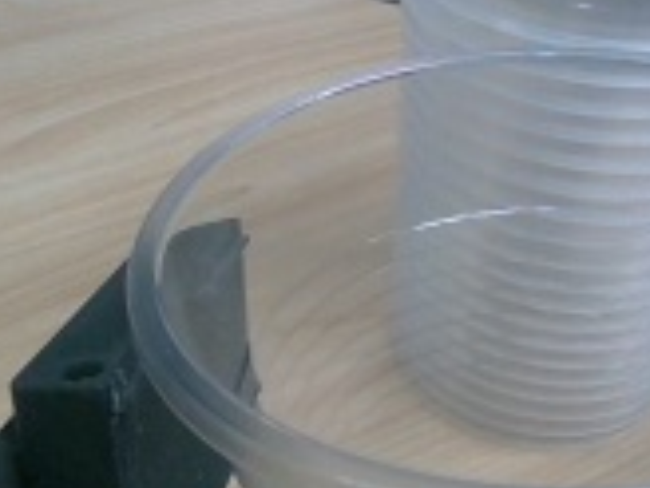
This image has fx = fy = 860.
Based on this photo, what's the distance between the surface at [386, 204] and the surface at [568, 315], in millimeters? Just about 41 mm.
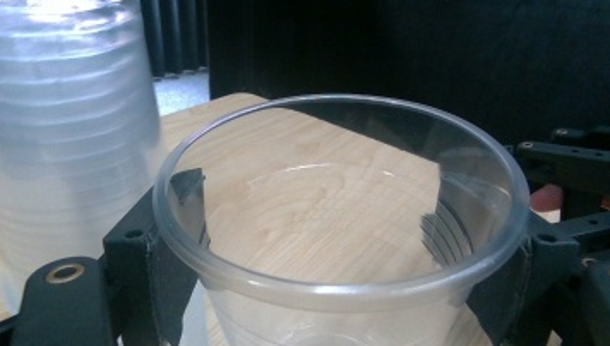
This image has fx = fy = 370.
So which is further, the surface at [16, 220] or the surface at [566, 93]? It would be the surface at [566, 93].
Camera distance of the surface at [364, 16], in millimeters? About 1261 mm.
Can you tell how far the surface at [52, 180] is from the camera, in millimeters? It's roughly 87 mm from the lens.
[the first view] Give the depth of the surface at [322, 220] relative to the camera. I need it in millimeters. Looks like 133 mm.
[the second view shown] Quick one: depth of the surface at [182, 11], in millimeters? I'd estimate 2259 mm.
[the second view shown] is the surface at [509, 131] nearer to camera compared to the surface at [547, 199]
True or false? False
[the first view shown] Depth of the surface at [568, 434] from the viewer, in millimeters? I'd say 175 mm.
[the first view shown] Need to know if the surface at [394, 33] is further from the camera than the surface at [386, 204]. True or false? True
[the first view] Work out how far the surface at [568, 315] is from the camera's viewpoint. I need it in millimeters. Around 155 mm.
